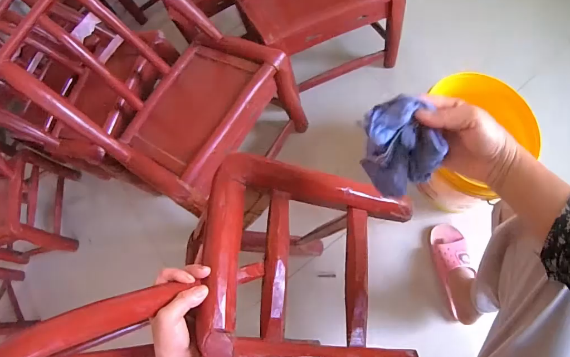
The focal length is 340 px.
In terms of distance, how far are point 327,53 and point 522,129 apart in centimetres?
64.1

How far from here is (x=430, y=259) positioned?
0.773 meters

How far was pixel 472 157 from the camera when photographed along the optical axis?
0.315 m

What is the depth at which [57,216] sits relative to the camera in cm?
95.6

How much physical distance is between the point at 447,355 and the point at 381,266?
285mm

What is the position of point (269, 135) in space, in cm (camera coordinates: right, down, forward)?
(-5.0, -13.6, 108.1)

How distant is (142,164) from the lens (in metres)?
0.672

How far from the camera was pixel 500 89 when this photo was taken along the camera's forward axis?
573 millimetres

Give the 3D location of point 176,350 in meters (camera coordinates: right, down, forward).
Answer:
(-0.125, 0.186, 0.334)

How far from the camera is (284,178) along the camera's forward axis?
46.4 centimetres

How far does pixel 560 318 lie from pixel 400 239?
51.9 centimetres

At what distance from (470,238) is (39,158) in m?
1.303

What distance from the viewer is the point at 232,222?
408 millimetres

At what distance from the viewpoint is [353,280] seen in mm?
447

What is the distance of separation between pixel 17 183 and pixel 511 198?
1105 mm

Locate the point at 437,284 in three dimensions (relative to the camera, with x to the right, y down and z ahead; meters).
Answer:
(0.371, 0.249, 0.746)

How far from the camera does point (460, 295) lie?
63.6 cm
